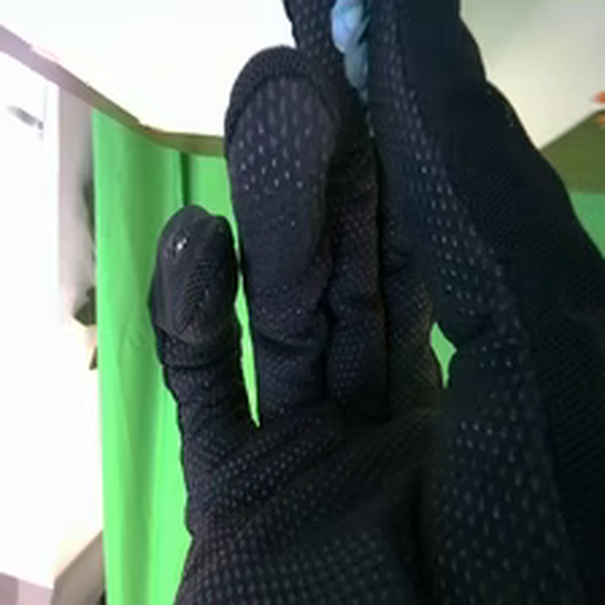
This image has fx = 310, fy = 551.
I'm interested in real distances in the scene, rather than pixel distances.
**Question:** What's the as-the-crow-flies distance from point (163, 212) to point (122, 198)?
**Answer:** 4.1 inches

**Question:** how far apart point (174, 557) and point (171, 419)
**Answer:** 8.7 inches

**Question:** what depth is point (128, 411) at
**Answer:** 33.8 inches

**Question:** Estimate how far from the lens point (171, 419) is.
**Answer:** 33.4 inches

